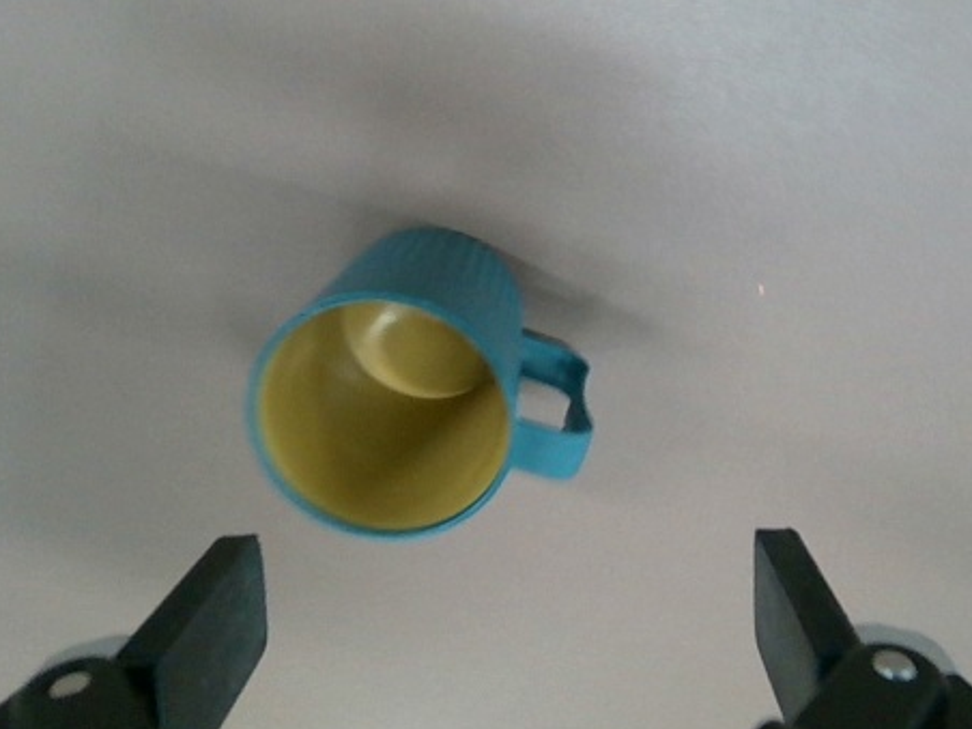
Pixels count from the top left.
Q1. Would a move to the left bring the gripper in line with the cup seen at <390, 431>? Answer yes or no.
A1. Yes.

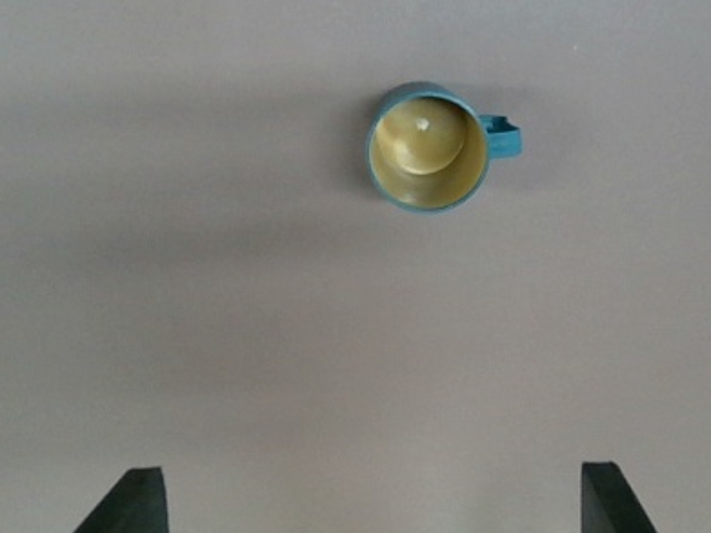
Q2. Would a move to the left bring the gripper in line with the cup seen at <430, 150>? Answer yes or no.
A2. No.

